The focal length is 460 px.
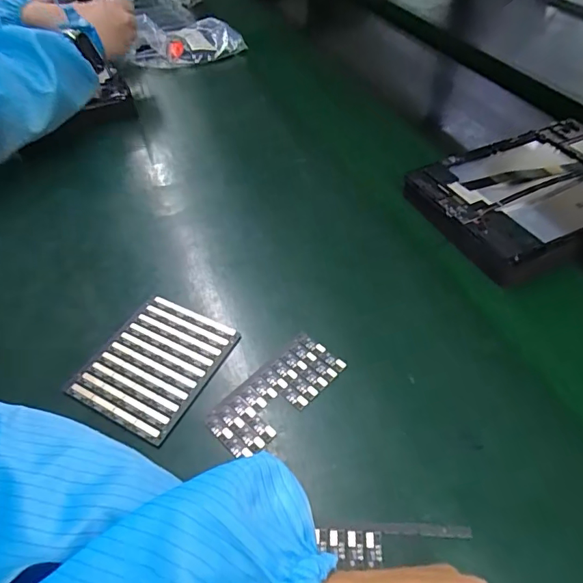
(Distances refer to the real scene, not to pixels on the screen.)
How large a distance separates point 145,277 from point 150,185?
0.140 meters

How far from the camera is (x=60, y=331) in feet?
1.245

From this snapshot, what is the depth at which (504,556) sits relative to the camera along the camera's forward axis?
10.01 inches

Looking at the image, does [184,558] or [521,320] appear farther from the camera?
[521,320]

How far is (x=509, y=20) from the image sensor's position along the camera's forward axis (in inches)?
42.66

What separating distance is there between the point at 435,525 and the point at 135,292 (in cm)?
28.3

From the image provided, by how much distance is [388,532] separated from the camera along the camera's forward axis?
10.44 inches

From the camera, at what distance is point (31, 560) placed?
7.92 inches

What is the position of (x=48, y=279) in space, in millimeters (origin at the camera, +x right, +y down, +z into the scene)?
(-221, -12, 418)

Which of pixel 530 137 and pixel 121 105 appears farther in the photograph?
pixel 121 105

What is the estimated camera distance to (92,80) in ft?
1.848

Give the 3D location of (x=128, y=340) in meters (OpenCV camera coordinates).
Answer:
(-0.127, 0.038, 0.360)

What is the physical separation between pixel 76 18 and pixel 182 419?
51.8cm

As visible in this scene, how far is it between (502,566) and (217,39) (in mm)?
800

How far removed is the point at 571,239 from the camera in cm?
39.4

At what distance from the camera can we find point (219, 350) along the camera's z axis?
0.349 m

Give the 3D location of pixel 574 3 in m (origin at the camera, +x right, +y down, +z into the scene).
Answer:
(0.645, -0.659, 1.009)

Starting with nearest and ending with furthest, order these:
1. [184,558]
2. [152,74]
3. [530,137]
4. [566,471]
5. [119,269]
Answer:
[184,558]
[566,471]
[119,269]
[530,137]
[152,74]

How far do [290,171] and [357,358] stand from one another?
24.4 cm

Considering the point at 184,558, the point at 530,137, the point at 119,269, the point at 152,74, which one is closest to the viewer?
the point at 184,558

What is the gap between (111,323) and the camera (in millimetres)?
372

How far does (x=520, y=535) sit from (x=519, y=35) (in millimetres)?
1216
